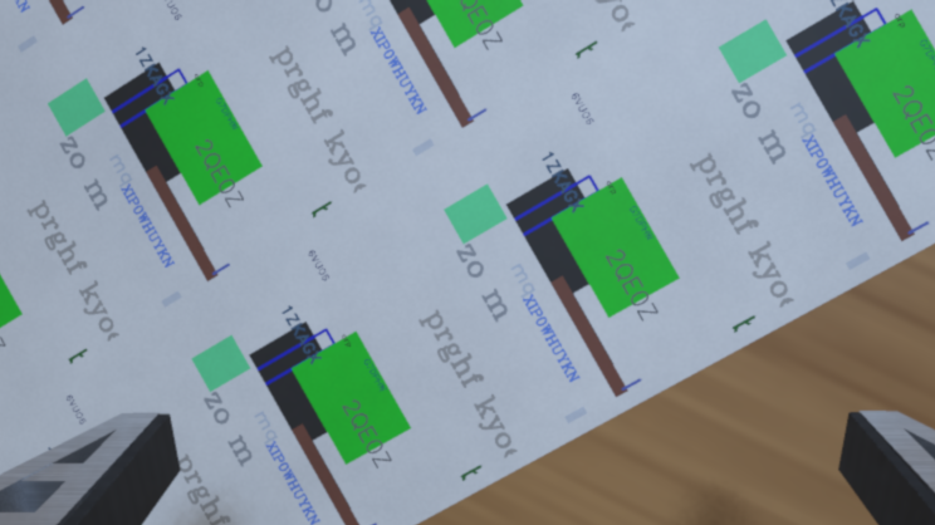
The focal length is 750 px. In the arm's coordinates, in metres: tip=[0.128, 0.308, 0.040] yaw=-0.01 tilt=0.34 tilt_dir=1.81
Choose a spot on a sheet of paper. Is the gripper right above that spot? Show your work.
Sheet of paper: pixel (431, 231)
Spot straight below the gripper: (531, 380)
Offset right in the image: about -0.021 m
Offset up in the image: about 0.032 m
Image right, in the arm's axes = (cos(yaw), sin(yaw)) = (cos(-0.01), sin(-0.01)) = (1.000, -0.010)
Image up, in the arm's axes = (-sin(yaw), cos(yaw)) = (0.010, 1.000)
Move = offset right * image right + offset up * image up = -0.021 * (1.000, -0.010) + 0.032 * (0.010, 1.000) = (-0.021, 0.032) m
Target = tip + move = (0.128, 0.308) + (-0.021, 0.032) = (0.107, 0.340) m
Length of the move = sqrt((-0.021)^2 + 0.032^2) = 0.038 m
Lined up (within 0.02 m)? 0.038 >= 0.02, so no
